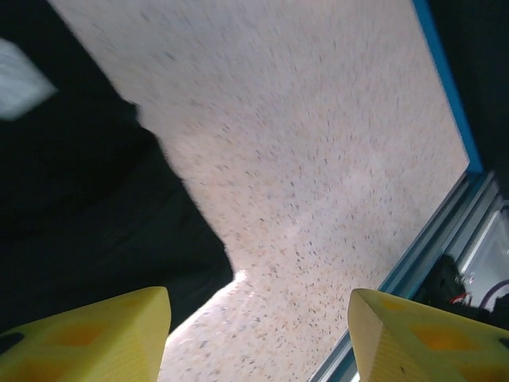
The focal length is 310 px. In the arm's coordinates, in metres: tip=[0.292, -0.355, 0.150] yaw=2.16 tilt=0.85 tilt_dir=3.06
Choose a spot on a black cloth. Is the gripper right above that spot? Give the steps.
Black cloth: at (101, 223)
Spot straight below the gripper: (145, 270)
Gap right in the image ≈ -0.027 m
Gap up in the image ≈ 0.029 m
Image right, in the arm's axes = (cos(yaw), sin(yaw)) = (cos(2.16), sin(2.16)) = (-0.556, 0.831)
Image up, in the arm's axes = (-sin(yaw), cos(yaw)) = (-0.831, -0.556)
Move = gap right · image right + gap up · image up = -0.027 · (-0.556, 0.831) + 0.029 · (-0.831, -0.556) = (-0.009, -0.039) m
Target = tip + move = (0.292, -0.355) + (-0.009, -0.039) = (0.283, -0.394) m
Length of the move = √((-0.009)² + (-0.039)²) = 0.040 m
Lined up (within 0.02 m)? 0.040 ≥ 0.02, so no
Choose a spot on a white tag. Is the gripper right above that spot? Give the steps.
White tag: at (25, 87)
Spot straight below the gripper: (145, 270)
Gap right in the image ≈ -0.072 m
Gap up in the image ≈ 0.105 m
Image right, in the arm's axes = (cos(yaw), sin(yaw)) = (cos(2.16), sin(2.16)) = (-0.556, 0.831)
Image up, in the arm's axes = (-sin(yaw), cos(yaw)) = (-0.831, -0.556)
Move = gap right · image right + gap up · image up = -0.072 · (-0.556, 0.831) + 0.105 · (-0.831, -0.556) = (-0.047, -0.118) m
Target = tip + move = (0.292, -0.355) + (-0.047, -0.118) = (0.245, -0.473) m
Length of the move = √((-0.047)² + (-0.118)²) = 0.127 m
Lined up (within 0.02 m)? 0.127 ≥ 0.02, so no
